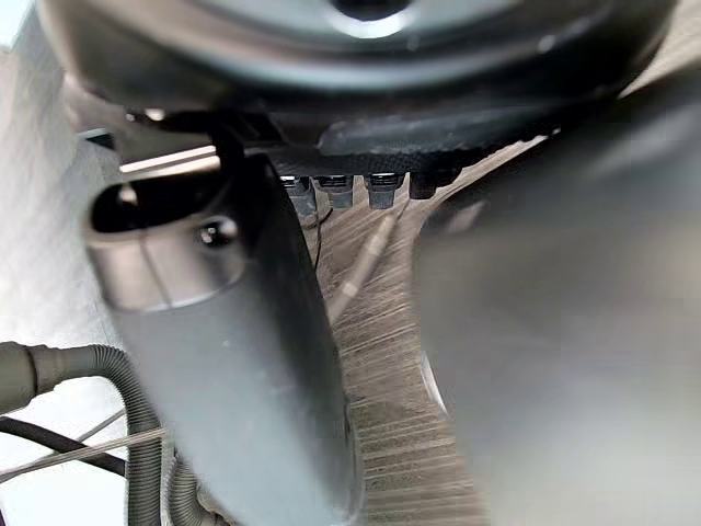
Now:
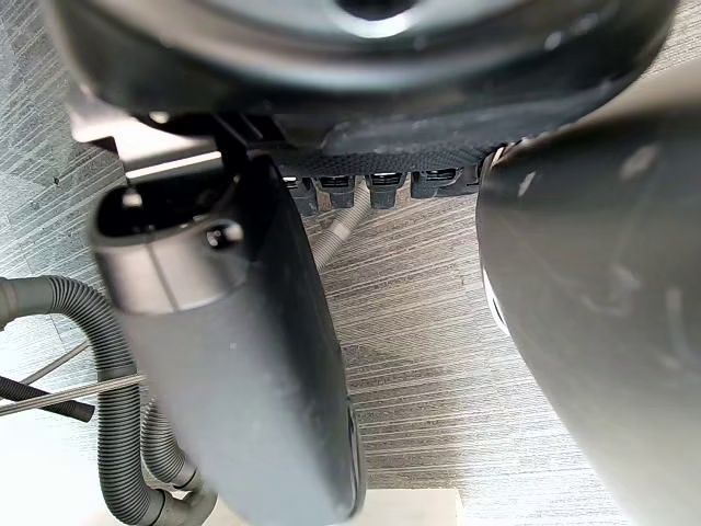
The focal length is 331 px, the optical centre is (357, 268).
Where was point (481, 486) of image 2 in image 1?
out of view
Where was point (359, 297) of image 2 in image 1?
[378, 351]
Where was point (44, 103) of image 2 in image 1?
hidden
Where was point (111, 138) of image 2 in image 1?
on the gripper
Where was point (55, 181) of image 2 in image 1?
hidden
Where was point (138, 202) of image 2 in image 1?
on the gripper
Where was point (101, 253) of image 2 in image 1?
on the gripper
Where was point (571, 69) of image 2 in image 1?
on the gripper
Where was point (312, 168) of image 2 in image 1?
on the gripper
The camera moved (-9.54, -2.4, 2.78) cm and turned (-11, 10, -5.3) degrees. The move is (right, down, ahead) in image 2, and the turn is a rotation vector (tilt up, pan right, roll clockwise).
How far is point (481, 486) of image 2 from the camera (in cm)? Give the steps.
Same point in image 1: out of view, so can't triangulate
Estimated depth ≈ 70.1 cm
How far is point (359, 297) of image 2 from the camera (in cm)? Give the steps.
Same point in image 1: (378, 351)
Lens distortion: small
Corrected for the turn = (378, 351) rotated by (11, -10, 5.3) degrees = (315, 285)
Disparity in x = 315 - 359 = -44 px
Pixels from centre = 315 - 357 = -42 px
Depth = (focal length · move right - pixels from centre · move ahead) / disparity = (331 · (-9.54) - (-42) · 2.78) / (-44) = (-3157.74 - (-116.76)) / (-44) = -3040.98 / (-44) = 69.1 cm
